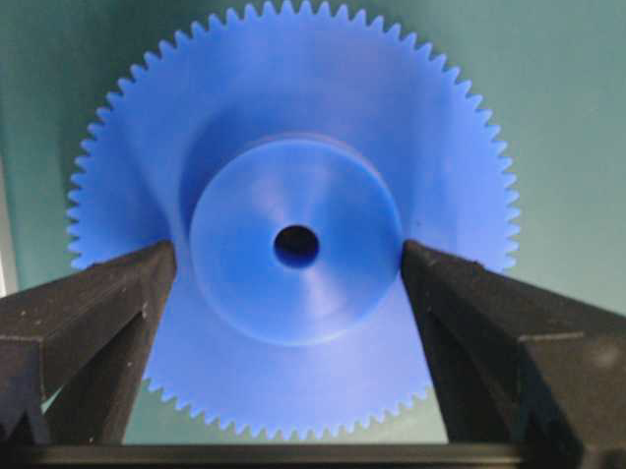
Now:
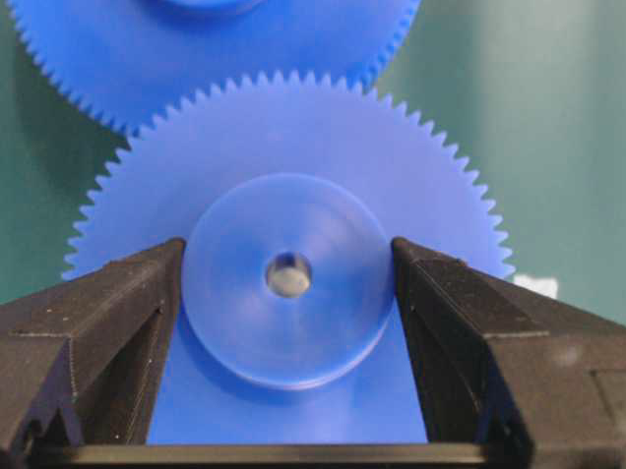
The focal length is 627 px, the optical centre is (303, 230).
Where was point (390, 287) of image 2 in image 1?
moved
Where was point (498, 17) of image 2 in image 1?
out of view
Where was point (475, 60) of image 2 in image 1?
out of view
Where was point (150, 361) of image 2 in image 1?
moved
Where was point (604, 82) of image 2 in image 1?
out of view
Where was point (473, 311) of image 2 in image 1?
on the gripper
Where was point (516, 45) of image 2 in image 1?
out of view
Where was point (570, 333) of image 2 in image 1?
on the gripper
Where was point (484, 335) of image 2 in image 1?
on the gripper
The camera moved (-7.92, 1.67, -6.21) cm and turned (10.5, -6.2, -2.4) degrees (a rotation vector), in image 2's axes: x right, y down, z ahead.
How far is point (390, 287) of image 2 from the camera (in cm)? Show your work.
Match in image 1: it moved, so can't triangulate
Depth by eye ≈ 15.7 cm
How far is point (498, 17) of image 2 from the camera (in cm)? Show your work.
Match in image 1: out of view, so can't triangulate
Depth by eye ≈ 23.4 cm
